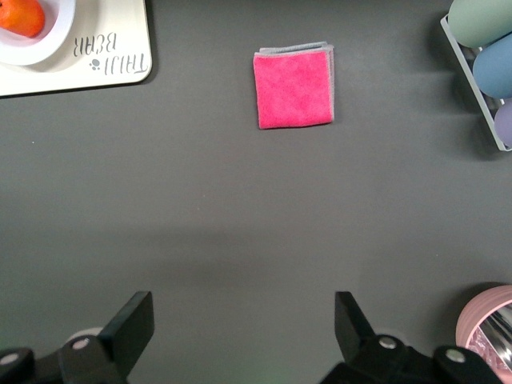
A gripper closing on the pink cloth needs an opening of about 0.120 metres.
Along the camera's viewing axis, the pink cloth is 0.482 metres out.
The estimated depth of the orange from the camera is 0.493 metres.
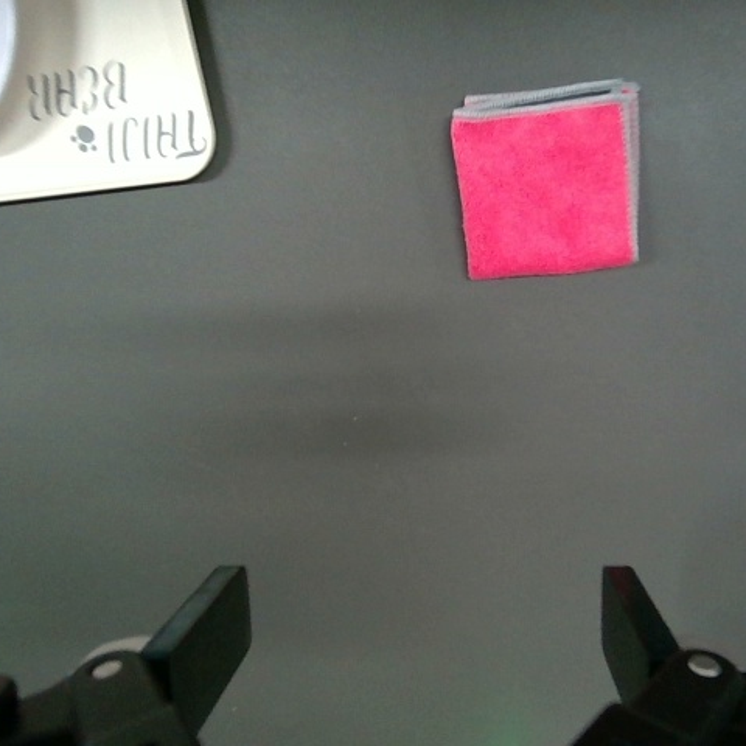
Along the camera's viewing axis, the pink cloth seen at 547,159 is 0.406 metres out.
